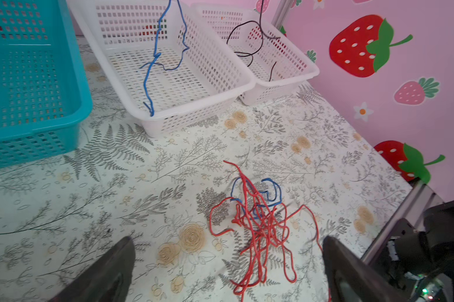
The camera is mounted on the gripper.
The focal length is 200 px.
How far forward is the teal basket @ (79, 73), measured from the fingertips along where the gripper points? Answer in a sentence. Answer: In the gripper's forward direction, the gap from the tips to the teal basket measures 23.7 centimetres.
Quick one: in the hand's frame, is the teal basket up or down from the tool line, and how far? Answer in a sentence. Answer: In the wrist view, the vertical jog that puts the tool tip in line with the teal basket is 3.6 centimetres up.
Before grasping the teal basket, does the gripper need to go left? Answer: yes
